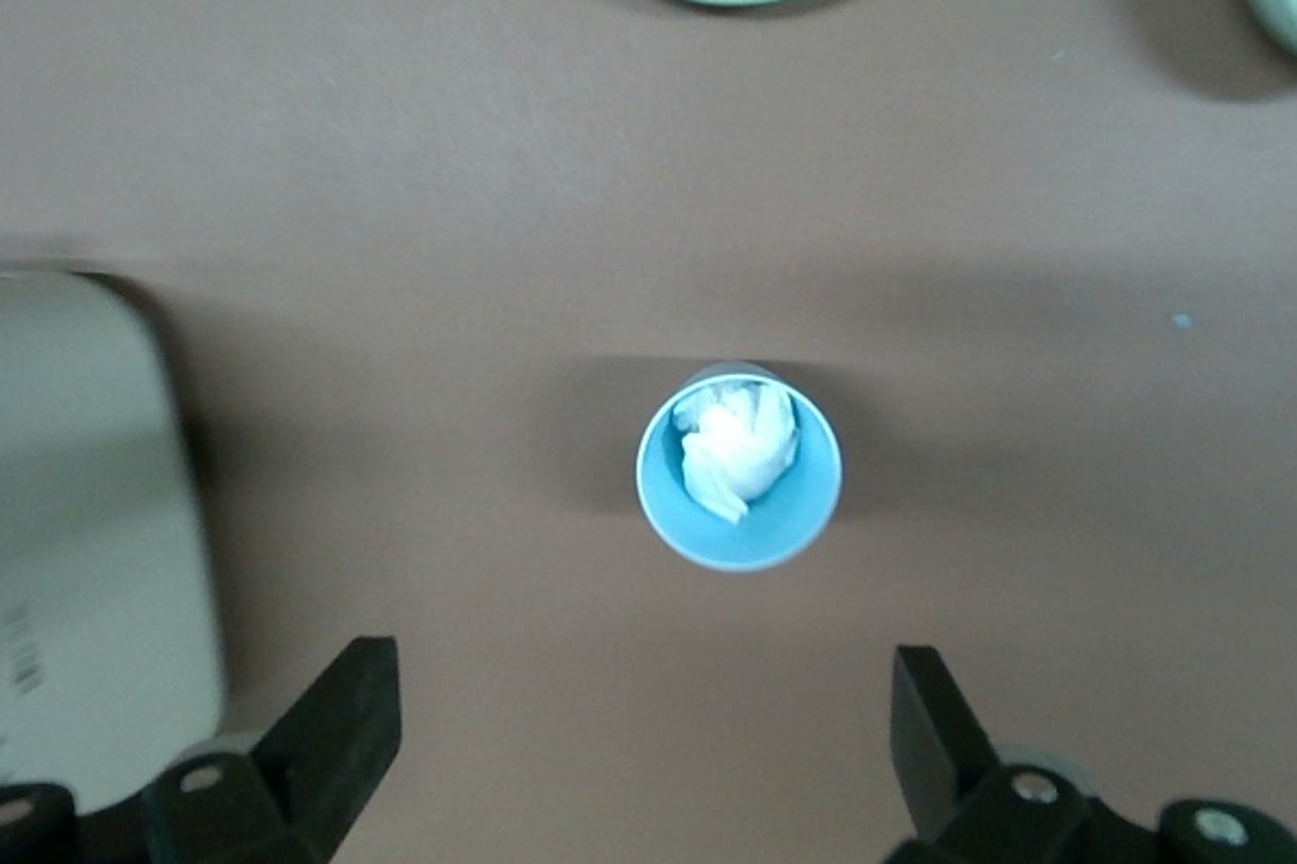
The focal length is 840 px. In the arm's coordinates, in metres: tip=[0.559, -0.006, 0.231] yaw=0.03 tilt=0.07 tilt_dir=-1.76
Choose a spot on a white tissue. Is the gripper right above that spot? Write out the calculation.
White tissue: pixel (739, 423)
Spot straight below the gripper: (682, 447)
Gap right in the picture: about 0.024 m
Gap up in the picture: about 0.010 m
Picture right, in the arm's axes = (cos(yaw), sin(yaw)) = (cos(0.03), sin(0.03)) = (1.000, 0.030)
Picture up, in the arm's axes = (-sin(yaw), cos(yaw)) = (-0.030, 1.000)
Move = gap right * picture right + gap up * picture up = 0.024 * (1.000, 0.030) + 0.010 * (-0.030, 1.000) = (0.024, 0.011) m
New position = tip + move = (0.559, -0.006) + (0.024, 0.011) = (0.583, 0.005) m
Distance to move = sqrt(0.024^2 + 0.011^2) = 0.026 m
Lined up (within 0.02 m)? 0.026 >= 0.02, so no
